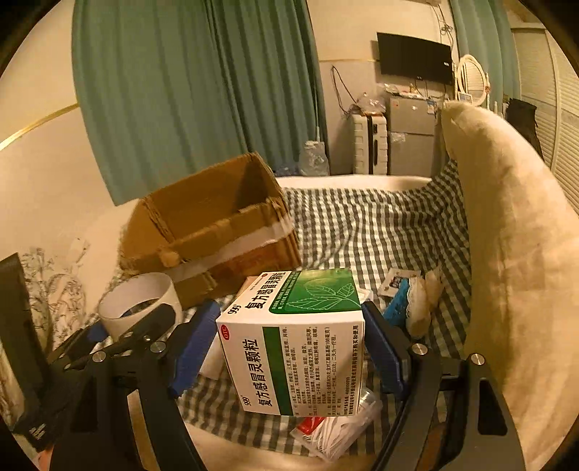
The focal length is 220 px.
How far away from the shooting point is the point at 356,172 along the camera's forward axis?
171.2 cm

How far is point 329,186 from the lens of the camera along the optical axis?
571 millimetres

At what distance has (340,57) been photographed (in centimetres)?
143.8

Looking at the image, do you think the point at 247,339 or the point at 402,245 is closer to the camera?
the point at 247,339

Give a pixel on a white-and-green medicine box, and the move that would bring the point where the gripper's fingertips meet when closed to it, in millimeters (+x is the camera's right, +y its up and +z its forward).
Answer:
(297, 344), offset (2, -9, -37)

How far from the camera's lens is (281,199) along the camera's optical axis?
0.30m

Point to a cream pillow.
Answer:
(514,261)

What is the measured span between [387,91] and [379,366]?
6.629ft

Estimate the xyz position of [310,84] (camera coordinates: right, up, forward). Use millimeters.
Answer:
(192, 1449, 1679)

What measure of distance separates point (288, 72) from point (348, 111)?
674mm

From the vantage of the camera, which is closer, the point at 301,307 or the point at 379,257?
the point at 301,307

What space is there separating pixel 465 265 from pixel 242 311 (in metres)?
0.33

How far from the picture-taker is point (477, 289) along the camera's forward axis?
165mm

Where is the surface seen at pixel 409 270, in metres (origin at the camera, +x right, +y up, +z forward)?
(0.202, -0.046, 0.335)

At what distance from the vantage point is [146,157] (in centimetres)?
102.5

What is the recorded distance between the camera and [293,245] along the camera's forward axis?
354mm

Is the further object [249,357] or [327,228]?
[327,228]

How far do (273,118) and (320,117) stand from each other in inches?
18.56

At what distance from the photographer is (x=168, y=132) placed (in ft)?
3.79
